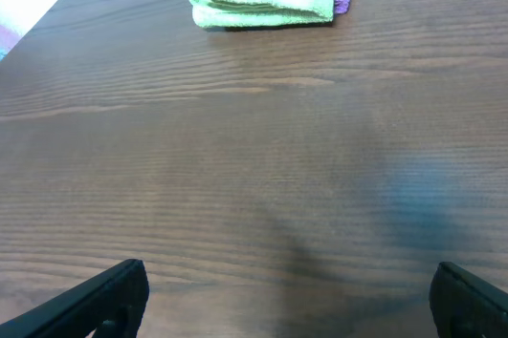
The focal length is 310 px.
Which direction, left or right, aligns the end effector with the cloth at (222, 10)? Left.
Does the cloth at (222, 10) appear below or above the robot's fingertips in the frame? Above.
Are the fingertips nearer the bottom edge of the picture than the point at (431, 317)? No.
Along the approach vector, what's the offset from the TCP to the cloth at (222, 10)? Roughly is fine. 32 cm.
